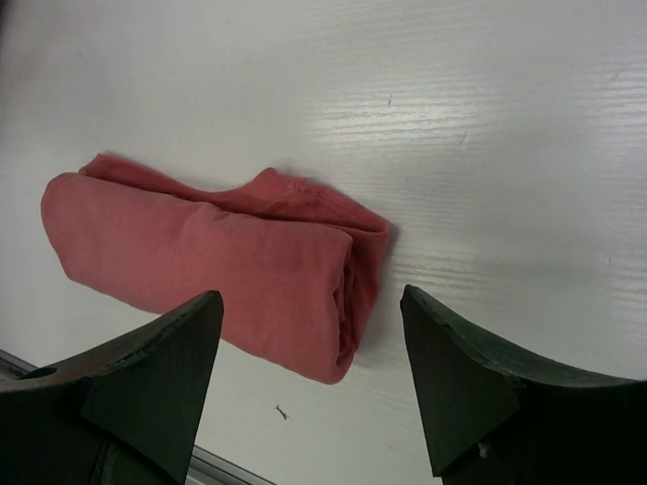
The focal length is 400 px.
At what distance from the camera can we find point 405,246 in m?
0.218

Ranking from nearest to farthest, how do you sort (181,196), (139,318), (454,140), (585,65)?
1. (585,65)
2. (454,140)
3. (181,196)
4. (139,318)

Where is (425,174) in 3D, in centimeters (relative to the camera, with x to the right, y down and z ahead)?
(5.1, -3.7, 20.5)

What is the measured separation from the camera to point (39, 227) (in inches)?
16.18

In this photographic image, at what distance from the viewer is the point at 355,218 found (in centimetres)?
22.5

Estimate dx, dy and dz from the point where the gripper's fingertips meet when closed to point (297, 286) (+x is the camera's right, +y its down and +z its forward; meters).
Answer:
(-0.009, 0.002, 0.061)

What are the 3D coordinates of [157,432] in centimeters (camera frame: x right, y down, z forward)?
(-3.9, 4.4, 9.3)

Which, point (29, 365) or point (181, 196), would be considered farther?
point (29, 365)

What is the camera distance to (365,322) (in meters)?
0.231

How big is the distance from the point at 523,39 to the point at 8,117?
18.16 inches

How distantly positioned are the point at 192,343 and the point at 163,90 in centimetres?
23.0

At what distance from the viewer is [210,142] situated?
0.890 feet

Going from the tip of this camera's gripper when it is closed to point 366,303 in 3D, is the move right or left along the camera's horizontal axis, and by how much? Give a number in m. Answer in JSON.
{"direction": "right", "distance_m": 0.028}

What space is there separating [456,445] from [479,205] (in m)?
0.131

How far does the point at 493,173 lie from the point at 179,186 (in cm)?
21.2

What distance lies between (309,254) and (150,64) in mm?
195

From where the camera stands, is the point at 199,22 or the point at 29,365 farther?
the point at 29,365

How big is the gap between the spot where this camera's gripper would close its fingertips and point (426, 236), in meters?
0.089

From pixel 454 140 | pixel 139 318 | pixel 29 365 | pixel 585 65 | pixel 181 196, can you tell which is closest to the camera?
pixel 585 65

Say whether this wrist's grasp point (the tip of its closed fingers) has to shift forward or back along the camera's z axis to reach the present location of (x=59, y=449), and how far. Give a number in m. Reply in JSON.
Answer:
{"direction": "back", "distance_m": 0.089}

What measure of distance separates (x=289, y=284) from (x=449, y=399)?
0.418ft

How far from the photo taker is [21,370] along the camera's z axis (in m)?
0.520

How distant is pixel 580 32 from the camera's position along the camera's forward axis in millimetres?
161

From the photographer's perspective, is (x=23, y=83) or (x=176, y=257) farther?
(x=23, y=83)

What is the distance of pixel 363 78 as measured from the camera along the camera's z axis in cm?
21.0

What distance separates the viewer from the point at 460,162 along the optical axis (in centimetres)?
19.5

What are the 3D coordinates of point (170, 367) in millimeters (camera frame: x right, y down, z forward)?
(-39, 31, 100)
